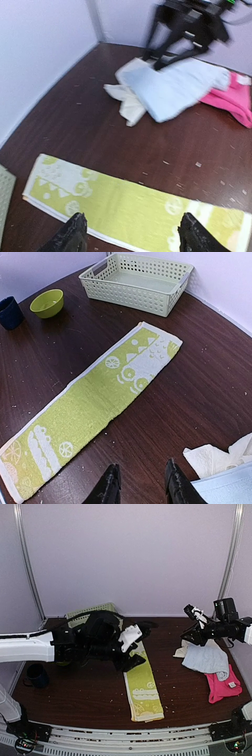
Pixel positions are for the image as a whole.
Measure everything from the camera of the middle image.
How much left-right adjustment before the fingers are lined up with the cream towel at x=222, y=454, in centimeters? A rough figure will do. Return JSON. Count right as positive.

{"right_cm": 13}

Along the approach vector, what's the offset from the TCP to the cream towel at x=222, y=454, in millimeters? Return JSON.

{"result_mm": 120}

